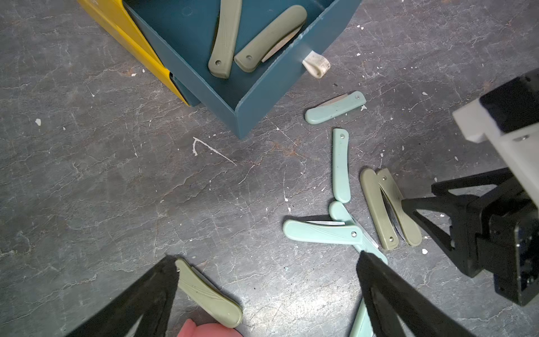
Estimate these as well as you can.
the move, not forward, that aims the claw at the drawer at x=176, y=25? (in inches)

3.8 left, 4.7 up

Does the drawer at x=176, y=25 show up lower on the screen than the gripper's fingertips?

no

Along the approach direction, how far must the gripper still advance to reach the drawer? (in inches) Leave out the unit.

6.9

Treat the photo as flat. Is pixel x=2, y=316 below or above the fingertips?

below

